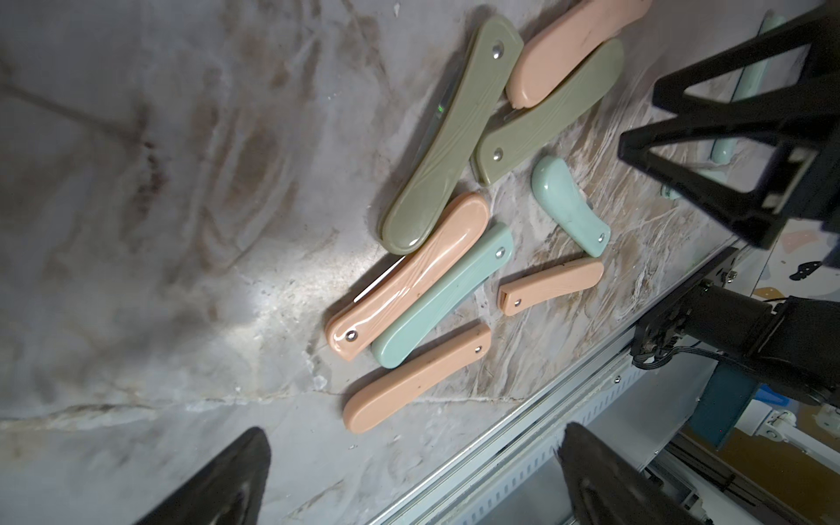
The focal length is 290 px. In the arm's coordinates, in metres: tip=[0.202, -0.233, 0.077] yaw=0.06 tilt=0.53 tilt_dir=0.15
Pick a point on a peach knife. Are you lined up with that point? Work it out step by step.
Peach knife: pixel (357, 325)
Where the gripper would land: (355, 343)
Error right in the picture ≈ 0.002 m
Error up in the picture ≈ 0.009 m
Picture right, in the arm's axes = (cos(yaw), sin(yaw)) = (cos(0.06), sin(0.06)) = (0.998, 0.060)
Picture up, in the arm's axes = (-sin(yaw), cos(yaw)) = (-0.060, 0.998)
Move = error right × picture right + error up × picture up = 0.002 × (0.998, 0.060) + 0.009 × (-0.060, 0.998) = (0.001, 0.009) m
Target = tip + move = (0.202, -0.233) + (0.001, 0.009) = (0.203, -0.224) m
Distance to move = √(0.001² + 0.009²) = 0.009 m
Lined up (within 0.02 m)? 0.009 < 0.02, so yes
